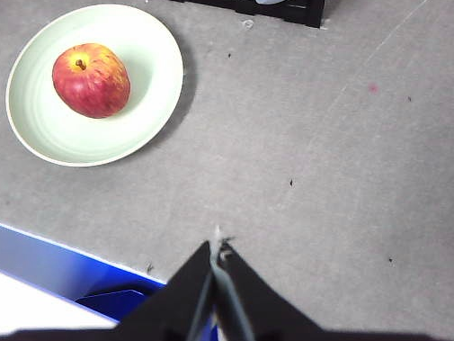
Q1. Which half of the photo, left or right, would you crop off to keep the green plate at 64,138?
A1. Right

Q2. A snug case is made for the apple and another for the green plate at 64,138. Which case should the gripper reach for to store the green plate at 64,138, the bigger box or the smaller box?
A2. The bigger box

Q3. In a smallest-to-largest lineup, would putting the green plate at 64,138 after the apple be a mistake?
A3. No

